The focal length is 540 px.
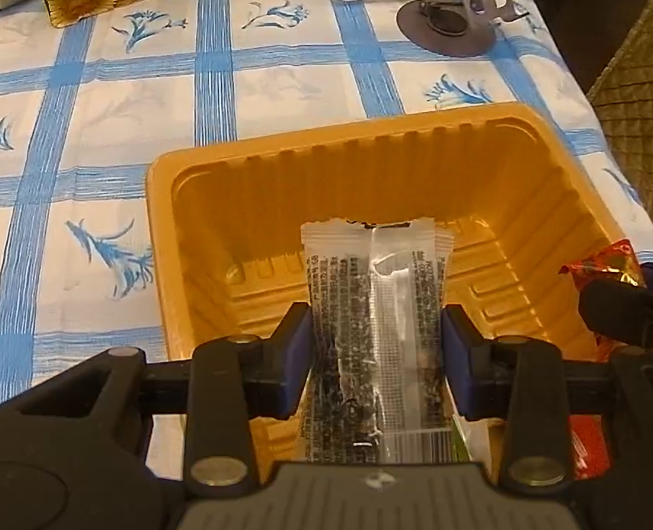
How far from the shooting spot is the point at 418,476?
64 millimetres

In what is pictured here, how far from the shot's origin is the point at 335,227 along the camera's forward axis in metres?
0.164

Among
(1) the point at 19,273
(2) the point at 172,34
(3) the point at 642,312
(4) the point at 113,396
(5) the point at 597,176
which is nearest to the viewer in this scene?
(4) the point at 113,396

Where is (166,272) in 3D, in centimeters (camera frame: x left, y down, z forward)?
(6.6, 0.4, 21.8)

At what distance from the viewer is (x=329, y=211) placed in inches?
11.44

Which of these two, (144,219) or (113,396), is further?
(144,219)

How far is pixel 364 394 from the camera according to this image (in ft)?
0.476

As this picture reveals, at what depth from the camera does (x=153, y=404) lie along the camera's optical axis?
0.097 meters

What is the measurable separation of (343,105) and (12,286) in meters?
0.250

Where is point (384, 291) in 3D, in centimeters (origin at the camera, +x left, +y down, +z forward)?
(-1.6, 0.8, 15.4)

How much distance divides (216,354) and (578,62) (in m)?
1.949

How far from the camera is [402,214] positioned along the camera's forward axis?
0.309 meters

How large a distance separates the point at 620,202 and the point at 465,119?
0.148 meters

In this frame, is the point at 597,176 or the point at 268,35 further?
the point at 268,35

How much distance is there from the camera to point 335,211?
0.291 m

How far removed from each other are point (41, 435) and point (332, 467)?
1.63 inches

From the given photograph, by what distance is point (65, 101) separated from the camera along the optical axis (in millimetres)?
355
